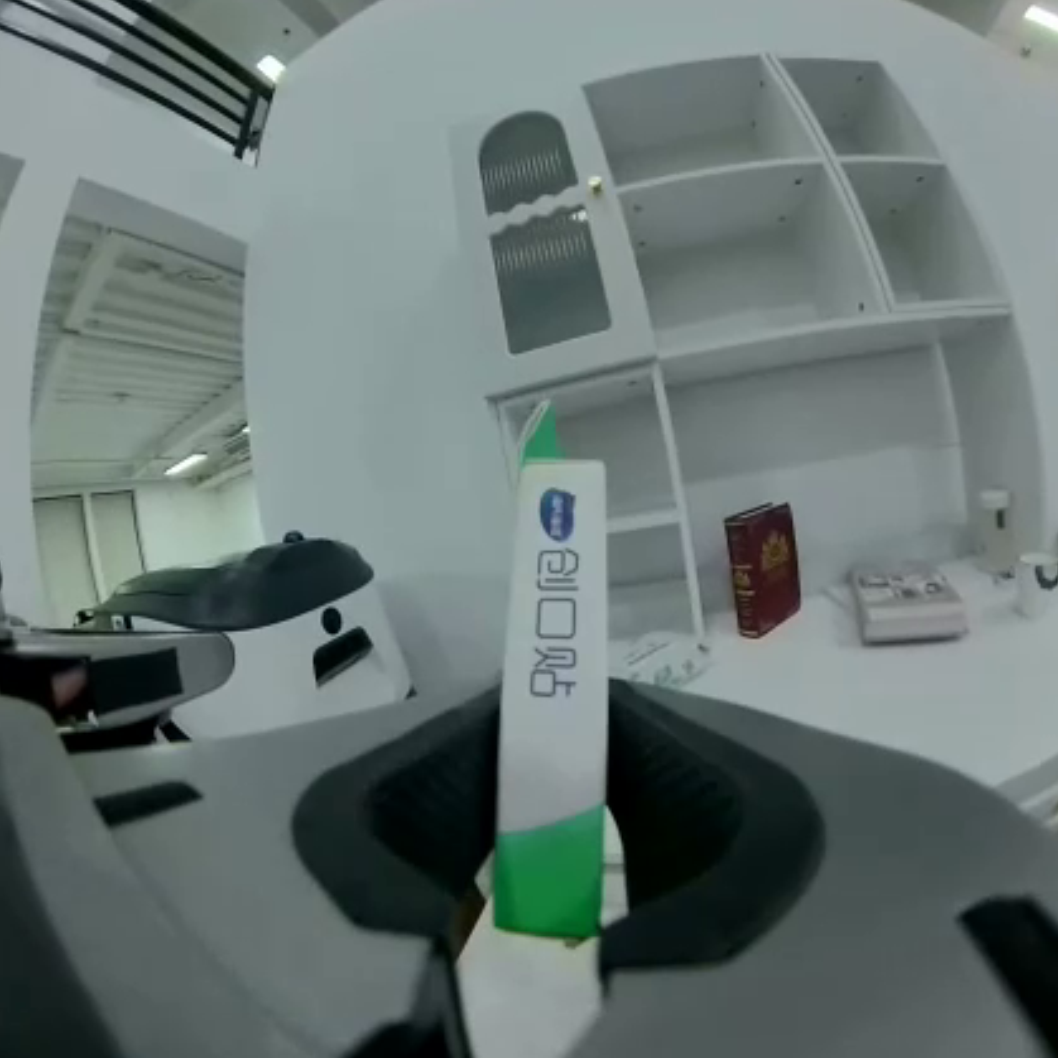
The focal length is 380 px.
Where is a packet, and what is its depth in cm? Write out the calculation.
Position in the image: (559, 652)
Opposite edges: (504, 668), (608, 672)
Apparent size = √((608 - 504)² + (672 - 668)²) = 104 px
Real size ≈ 2.6 cm
Distance from the camera = focal length · real size / apparent size = 380 · 2.6 / 104 = 9.5 cm
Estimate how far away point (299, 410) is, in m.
1.151
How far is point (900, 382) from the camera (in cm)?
68.6
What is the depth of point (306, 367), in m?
1.128
